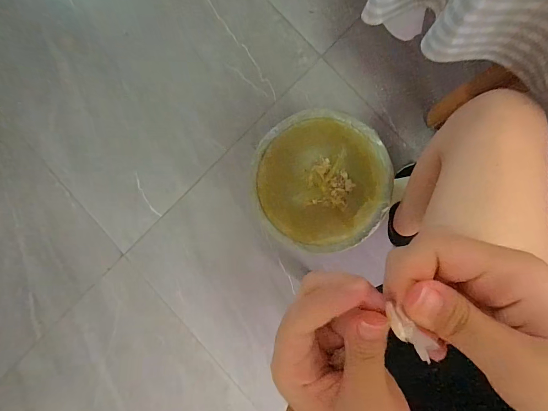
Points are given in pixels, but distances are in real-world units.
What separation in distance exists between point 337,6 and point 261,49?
22.2 cm

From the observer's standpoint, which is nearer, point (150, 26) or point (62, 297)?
point (150, 26)

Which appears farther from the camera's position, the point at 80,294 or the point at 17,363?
the point at 17,363

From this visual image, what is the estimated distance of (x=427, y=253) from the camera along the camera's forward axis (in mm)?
137

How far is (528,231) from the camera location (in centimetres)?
32.9

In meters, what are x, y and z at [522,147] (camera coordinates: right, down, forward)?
(0.263, -0.061, 0.335)

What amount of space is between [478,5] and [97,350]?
4.030ft

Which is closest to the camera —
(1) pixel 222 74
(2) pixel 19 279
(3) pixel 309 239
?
(3) pixel 309 239

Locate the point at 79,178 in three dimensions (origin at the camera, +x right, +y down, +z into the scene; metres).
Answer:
(-0.621, -0.086, 1.043)

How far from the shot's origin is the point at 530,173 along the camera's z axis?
33.6cm

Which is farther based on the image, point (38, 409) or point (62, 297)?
point (38, 409)

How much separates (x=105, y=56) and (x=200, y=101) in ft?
1.062

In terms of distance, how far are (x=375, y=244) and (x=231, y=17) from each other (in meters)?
0.724

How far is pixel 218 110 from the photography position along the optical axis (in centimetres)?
92.8

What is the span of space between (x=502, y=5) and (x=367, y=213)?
1.206ft

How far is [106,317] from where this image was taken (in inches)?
40.11

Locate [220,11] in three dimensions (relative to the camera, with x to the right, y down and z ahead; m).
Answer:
(-0.149, -0.534, 0.891)

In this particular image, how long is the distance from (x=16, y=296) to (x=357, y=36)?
1331 millimetres

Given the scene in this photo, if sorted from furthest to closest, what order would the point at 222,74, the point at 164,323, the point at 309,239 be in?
the point at 164,323 → the point at 222,74 → the point at 309,239

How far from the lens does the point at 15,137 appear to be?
1093 millimetres

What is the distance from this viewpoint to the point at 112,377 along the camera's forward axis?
1035mm

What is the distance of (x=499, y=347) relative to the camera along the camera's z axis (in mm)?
125

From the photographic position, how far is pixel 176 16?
0.916 metres
